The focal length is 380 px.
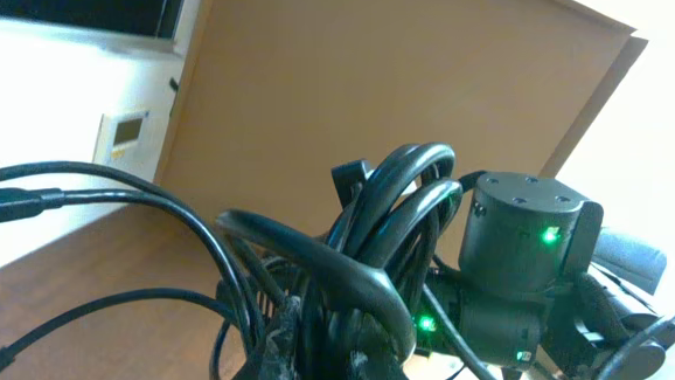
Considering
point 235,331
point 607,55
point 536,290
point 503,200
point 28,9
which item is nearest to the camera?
point 503,200

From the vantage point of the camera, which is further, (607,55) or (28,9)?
(607,55)

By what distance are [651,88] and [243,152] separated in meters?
0.964

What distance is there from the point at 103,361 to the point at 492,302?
1.889ft

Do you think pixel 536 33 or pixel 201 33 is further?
pixel 201 33

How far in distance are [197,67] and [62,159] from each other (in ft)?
1.223

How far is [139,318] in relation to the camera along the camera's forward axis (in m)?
0.650

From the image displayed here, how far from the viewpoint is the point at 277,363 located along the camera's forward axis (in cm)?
6.3

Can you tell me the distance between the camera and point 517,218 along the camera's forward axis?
20.9 cm

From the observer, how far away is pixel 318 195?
93.6cm

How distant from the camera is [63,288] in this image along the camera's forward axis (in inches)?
25.11

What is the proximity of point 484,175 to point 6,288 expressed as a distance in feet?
2.409

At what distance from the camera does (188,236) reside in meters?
0.914

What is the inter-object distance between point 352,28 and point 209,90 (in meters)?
0.368

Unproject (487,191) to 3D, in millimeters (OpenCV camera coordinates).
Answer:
(86, 1, 220)

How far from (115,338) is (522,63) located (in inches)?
35.89

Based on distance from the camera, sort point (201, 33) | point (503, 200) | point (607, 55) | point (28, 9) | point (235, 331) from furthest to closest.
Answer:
point (201, 33)
point (607, 55)
point (235, 331)
point (28, 9)
point (503, 200)

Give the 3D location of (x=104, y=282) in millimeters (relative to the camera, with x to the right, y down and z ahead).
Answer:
(-427, 169, 684)

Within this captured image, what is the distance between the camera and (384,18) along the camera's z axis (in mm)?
798

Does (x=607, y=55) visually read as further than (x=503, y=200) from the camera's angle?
Yes

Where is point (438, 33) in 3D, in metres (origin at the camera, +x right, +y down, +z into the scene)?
(0.212, -0.329, 0.791)

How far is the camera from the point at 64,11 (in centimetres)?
58.9

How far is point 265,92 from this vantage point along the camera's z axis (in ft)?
2.898
